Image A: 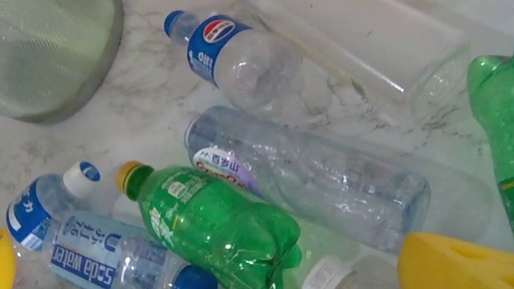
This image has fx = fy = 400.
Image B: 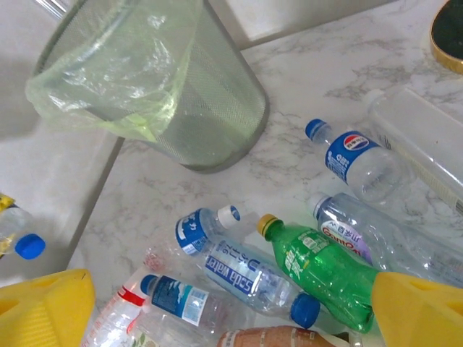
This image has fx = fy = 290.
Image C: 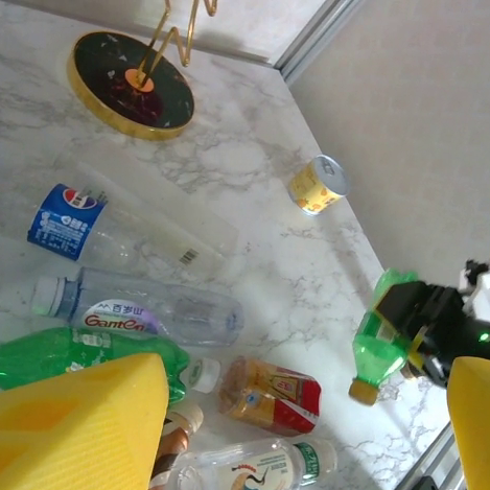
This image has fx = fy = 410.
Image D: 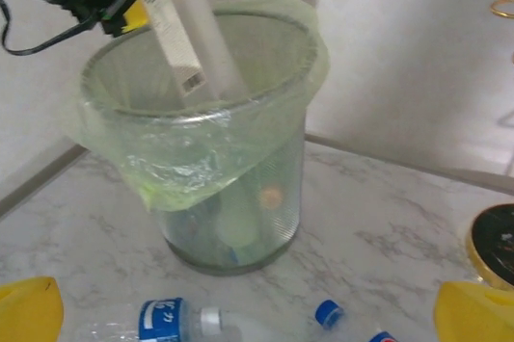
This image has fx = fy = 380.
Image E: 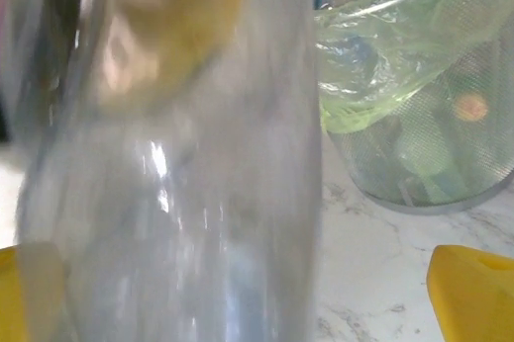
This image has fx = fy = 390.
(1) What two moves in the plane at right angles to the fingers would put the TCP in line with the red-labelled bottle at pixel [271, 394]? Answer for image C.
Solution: Getting the TCP in line with the red-labelled bottle at pixel [271, 394] takes 3.5 centimetres left and 23.7 centimetres down.
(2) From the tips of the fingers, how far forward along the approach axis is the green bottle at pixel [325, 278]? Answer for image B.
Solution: The forward distance from the fingertips along the gripper's pointing direction to the green bottle at pixel [325, 278] is 14.2 centimetres.
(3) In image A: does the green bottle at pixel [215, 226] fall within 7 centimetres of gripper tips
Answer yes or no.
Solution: no
